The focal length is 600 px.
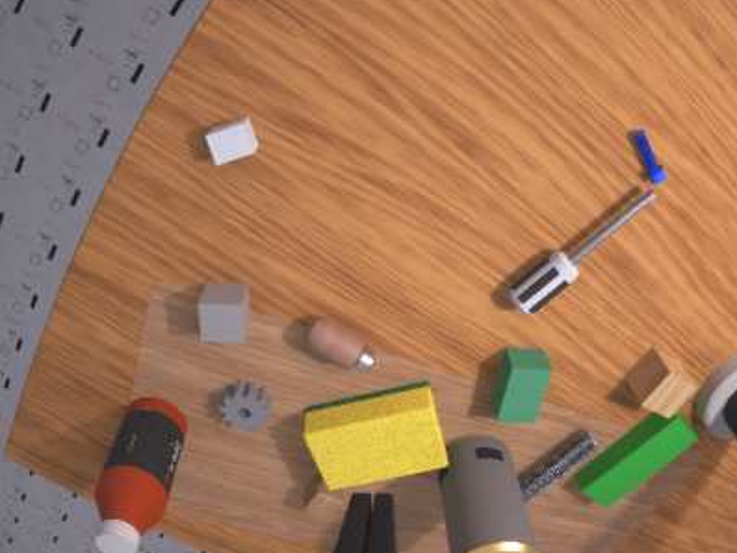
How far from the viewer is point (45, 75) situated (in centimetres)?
121.5

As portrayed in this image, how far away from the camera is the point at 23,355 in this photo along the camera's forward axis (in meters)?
1.573

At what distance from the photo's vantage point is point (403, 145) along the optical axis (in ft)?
1.226

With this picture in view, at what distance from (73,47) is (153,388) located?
3.519 feet

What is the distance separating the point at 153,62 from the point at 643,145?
1.146 meters

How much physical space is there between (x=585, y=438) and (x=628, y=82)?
0.962ft

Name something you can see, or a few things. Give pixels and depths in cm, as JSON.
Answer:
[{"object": "gear", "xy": [245, 405], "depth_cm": 44.8}, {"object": "bolt", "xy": [648, 156], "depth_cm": 36.5}, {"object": "screwdriver", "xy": [563, 268], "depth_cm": 39.0}, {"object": "sponge", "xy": [375, 437], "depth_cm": 44.2}, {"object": "block", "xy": [232, 141], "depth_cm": 35.3}, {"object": "plug", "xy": [338, 344], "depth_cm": 41.5}]

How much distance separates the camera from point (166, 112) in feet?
1.178

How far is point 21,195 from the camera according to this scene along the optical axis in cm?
134.9

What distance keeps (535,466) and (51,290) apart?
1404 mm

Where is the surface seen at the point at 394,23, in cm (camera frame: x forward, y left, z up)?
(33.7, -1.3, 15.1)

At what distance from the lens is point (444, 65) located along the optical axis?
34.9 centimetres

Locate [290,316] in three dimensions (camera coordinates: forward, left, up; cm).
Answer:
(43.1, 5.6, -2.8)

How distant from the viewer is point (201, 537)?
0.551 m

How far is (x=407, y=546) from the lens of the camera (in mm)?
562
